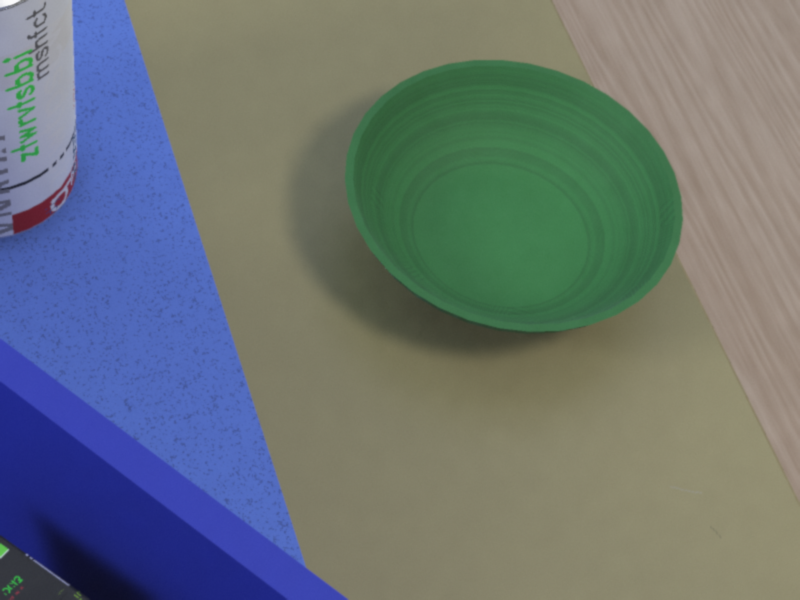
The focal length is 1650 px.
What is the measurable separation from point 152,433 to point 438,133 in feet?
0.539

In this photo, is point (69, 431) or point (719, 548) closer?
point (69, 431)

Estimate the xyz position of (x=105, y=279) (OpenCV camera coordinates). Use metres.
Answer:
(-0.105, -0.007, 0.586)

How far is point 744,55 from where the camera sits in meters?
1.567

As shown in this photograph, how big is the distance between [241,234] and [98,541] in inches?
7.06

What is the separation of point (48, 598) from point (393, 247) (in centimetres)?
20.9

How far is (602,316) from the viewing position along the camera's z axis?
56.8 centimetres

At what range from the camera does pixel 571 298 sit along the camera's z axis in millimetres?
601

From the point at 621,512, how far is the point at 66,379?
0.637 feet

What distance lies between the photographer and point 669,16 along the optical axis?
158.3cm

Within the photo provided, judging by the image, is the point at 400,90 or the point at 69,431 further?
the point at 400,90

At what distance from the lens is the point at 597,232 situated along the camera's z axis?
62.1 cm

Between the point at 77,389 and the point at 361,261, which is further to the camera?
the point at 361,261

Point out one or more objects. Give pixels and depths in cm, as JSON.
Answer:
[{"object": "bowl", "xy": [513, 196], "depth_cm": 62.8}]

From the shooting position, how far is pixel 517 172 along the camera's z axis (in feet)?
2.084

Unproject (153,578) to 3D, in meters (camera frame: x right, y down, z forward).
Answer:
(-0.066, 0.075, 0.445)

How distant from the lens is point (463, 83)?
628mm

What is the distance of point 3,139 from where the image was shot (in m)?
0.542
